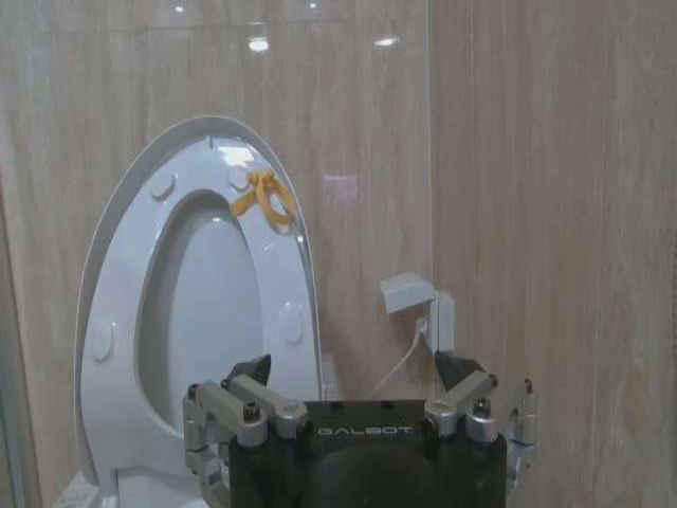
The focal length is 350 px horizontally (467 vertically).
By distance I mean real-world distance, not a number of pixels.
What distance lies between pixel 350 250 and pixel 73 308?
708mm

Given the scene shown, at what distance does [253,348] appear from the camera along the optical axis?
58.7cm

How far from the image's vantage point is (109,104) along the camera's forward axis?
32.53 inches

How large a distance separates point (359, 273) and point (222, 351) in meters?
0.41

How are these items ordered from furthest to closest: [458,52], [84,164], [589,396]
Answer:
1. [84,164]
2. [458,52]
3. [589,396]

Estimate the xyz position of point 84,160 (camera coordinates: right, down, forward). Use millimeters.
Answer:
(-631, -179, 836)

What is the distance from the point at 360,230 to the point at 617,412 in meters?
0.62

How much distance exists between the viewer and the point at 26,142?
0.83 m

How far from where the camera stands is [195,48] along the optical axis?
0.82 meters

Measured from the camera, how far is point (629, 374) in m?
0.32

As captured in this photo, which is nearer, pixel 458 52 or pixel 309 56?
pixel 458 52

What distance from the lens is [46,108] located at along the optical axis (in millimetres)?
822

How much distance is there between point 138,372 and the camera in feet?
1.76

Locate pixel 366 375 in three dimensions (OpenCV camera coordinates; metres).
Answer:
(0.069, 0.234, 0.910)

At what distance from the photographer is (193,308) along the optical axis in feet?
1.96

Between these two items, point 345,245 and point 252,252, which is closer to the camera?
point 252,252

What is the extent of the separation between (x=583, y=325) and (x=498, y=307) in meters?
0.18

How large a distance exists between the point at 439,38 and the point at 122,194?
69.4cm

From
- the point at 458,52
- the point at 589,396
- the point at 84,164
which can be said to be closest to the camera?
the point at 589,396

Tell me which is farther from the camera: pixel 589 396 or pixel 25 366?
pixel 25 366

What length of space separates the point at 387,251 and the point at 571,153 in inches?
20.94

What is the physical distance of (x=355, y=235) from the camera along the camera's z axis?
88.9 cm

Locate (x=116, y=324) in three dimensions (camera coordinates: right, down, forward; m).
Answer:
(-0.354, 0.079, 0.538)
